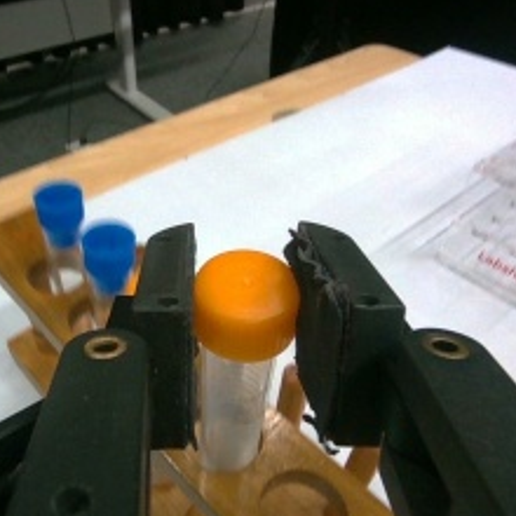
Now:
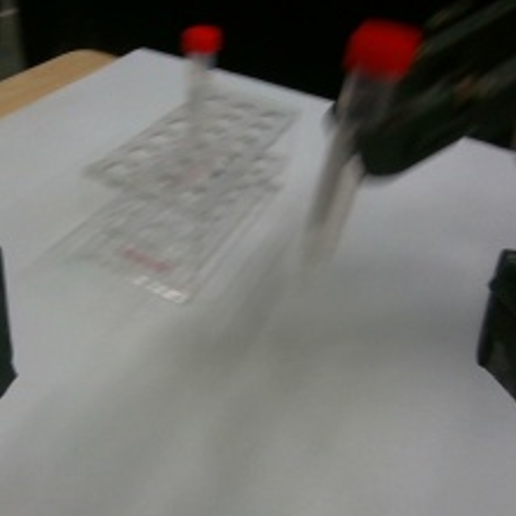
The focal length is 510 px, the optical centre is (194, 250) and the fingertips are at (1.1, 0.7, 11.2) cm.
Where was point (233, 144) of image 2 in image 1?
out of view
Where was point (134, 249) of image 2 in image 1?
[499, 258]
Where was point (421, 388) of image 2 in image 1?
out of view
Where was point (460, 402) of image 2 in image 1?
out of view
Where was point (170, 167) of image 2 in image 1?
out of view
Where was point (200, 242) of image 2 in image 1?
out of view
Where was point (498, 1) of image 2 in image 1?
out of view
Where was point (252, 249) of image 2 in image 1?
out of view
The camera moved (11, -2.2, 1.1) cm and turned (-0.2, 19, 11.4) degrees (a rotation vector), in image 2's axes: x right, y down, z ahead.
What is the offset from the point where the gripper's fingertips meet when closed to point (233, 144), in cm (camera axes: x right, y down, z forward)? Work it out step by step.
In image 1: out of view, so can't triangulate
Depth ≈ 34.3 cm
Right of the camera = (x − centre x) × depth / focal length = (233 − 194) × 34.3 / 510 = 2.6 cm
Down from the camera = (y − centre y) × depth / focal length = (144 − 250) × 34.3 / 510 = -7.1 cm
Offset = (right, down, depth) − fingertips = (2.6, -7.1, 34.3) − (1.1, 0.7, 11.2) = (1.5, -7.8, 23.1) cm
Would the fingertips close on that exact spot? no
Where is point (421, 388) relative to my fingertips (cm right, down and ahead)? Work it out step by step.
In image 1: out of view, so can't triangulate
Depth ≈ 28.6 cm
Right of the camera = (x − centre x) × depth / focal length = (421 − 194) × 28.6 / 510 = 12.7 cm
Down from the camera = (y − centre y) × depth / focal length = (388 − 250) × 28.6 / 510 = 7.7 cm
Offset = (right, down, depth) − fingertips = (12.7, 7.7, 28.6) − (1.1, 0.7, 11.2) = (11.6, 7.0, 17.4) cm
Would the fingertips close on that exact spot? no
